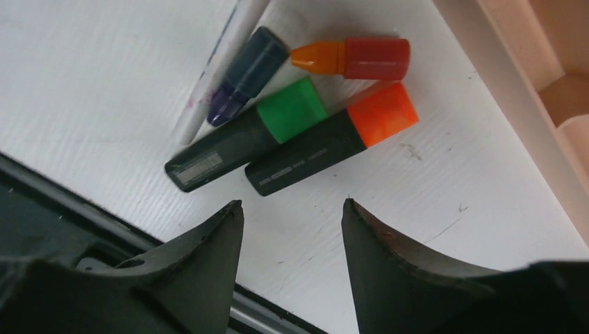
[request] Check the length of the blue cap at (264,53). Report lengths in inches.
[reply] 2.3in
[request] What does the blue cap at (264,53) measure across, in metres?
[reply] 0.020m
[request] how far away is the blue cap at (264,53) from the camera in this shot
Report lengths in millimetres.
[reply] 146mm
